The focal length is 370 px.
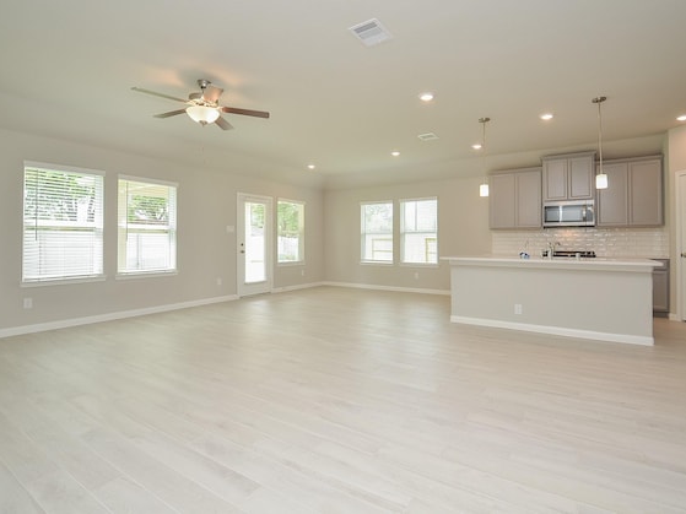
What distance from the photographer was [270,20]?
2.80 meters

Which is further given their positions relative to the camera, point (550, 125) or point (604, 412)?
point (550, 125)

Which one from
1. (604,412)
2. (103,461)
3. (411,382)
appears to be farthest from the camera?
(411,382)

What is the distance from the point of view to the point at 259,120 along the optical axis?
5.05m

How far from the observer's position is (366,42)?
3.05 m

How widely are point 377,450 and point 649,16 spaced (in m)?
3.59

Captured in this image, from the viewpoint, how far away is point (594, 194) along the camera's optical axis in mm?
6013

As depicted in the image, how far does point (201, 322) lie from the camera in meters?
5.55

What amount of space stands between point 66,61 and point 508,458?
477 cm

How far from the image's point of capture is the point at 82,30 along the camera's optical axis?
2997 mm

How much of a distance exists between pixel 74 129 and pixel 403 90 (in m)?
4.34

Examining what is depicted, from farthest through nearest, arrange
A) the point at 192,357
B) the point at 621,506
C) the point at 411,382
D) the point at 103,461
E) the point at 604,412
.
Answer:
the point at 192,357 → the point at 411,382 → the point at 604,412 → the point at 103,461 → the point at 621,506

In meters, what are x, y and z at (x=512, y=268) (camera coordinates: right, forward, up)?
(2.28, 4.84, -0.15)

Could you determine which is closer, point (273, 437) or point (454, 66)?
point (273, 437)

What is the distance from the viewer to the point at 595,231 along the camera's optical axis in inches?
251

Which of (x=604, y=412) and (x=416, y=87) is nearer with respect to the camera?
(x=604, y=412)

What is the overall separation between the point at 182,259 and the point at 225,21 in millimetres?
4720

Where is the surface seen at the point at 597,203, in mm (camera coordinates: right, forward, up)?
(4304, 6026, 912)

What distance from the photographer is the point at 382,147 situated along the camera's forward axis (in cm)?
644

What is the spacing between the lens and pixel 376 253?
9.25 metres

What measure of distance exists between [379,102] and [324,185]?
5.35m

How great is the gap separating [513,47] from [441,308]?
171 inches

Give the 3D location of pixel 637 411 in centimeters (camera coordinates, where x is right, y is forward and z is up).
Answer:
(204, 245, -107)
